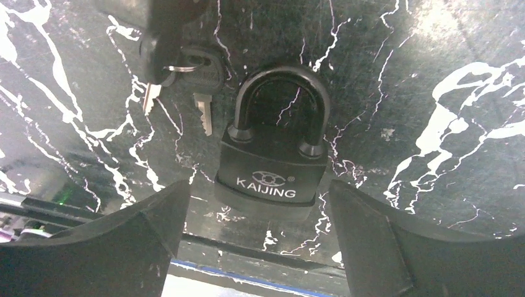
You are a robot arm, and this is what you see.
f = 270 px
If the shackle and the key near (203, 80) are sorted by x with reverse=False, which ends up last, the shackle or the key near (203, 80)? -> The shackle
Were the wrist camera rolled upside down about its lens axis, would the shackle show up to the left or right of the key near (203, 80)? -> Left
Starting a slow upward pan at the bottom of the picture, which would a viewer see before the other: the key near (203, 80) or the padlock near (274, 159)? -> The padlock
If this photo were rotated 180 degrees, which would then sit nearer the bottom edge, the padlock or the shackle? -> The shackle
